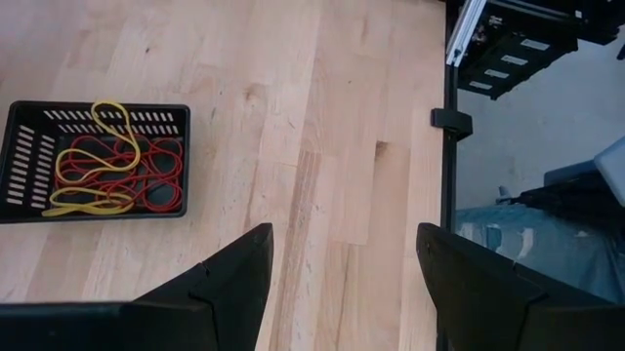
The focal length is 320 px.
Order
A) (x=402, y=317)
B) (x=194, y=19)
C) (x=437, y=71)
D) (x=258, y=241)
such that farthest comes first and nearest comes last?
1. (x=437, y=71)
2. (x=194, y=19)
3. (x=402, y=317)
4. (x=258, y=241)

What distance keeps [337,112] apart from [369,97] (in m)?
0.050

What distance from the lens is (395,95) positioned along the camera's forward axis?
0.421 metres

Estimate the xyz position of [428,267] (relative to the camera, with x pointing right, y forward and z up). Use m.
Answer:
(0.035, 0.098, -0.028)

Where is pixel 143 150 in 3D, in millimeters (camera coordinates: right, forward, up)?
(-188, 344, 31)

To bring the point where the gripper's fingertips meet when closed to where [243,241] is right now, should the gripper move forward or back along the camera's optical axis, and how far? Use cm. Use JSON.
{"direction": "back", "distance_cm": 2.0}

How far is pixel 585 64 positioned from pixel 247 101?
2132mm

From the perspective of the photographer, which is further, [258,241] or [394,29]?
[394,29]

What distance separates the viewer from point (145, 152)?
1.112 ft

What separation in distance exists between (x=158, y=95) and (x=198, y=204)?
5.44 inches

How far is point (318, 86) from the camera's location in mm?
404

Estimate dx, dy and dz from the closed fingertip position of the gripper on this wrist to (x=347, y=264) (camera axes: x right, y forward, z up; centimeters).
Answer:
(2.6, 24.5, -7.7)

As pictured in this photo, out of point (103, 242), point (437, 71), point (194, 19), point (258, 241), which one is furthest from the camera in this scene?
point (437, 71)

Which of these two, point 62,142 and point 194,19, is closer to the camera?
point 62,142

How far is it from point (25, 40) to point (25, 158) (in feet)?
0.528

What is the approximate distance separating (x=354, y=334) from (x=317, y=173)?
18.2 centimetres

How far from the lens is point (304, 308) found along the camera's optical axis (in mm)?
335

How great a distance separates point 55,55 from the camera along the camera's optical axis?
1.162ft

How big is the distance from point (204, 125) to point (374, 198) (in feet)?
0.712

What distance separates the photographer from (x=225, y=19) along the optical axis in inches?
15.92

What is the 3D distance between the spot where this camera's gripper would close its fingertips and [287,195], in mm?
256

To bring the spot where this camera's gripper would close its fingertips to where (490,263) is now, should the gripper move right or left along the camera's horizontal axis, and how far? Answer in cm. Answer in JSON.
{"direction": "right", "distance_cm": 3.1}

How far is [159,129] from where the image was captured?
1.106ft

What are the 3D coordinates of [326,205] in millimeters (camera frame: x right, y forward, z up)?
(13, 367, -31)

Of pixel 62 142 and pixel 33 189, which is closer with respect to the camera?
pixel 33 189

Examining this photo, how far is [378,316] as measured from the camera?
1.136 ft

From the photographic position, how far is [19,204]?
0.279 metres
